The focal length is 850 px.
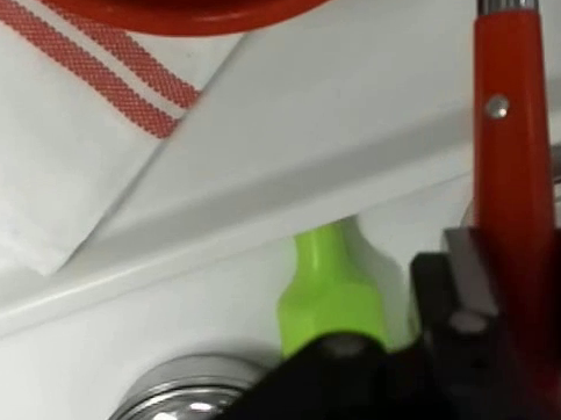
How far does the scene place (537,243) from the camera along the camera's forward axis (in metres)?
0.158

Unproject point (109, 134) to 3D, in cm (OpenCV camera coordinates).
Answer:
(-6.6, -3.0, 33.7)

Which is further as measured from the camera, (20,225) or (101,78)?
(20,225)

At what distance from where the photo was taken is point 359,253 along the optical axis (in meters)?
0.373

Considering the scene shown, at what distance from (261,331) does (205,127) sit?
0.339 feet

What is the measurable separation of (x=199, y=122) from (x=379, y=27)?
8.1cm

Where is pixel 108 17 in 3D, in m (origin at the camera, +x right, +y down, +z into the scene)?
(-0.051, -0.057, 0.257)

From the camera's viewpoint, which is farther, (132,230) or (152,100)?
(132,230)

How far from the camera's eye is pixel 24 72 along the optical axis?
0.325m

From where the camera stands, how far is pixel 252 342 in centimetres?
39.6

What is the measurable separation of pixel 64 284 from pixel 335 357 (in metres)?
0.260

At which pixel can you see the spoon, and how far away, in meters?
[509, 88], 0.166 meters

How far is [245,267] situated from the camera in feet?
1.238

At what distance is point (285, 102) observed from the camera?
34.0 cm

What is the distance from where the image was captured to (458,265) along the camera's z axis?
0.149 metres

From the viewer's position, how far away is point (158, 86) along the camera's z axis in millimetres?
326

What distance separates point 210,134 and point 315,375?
24.0cm

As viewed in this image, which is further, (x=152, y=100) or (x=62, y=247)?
(x=62, y=247)
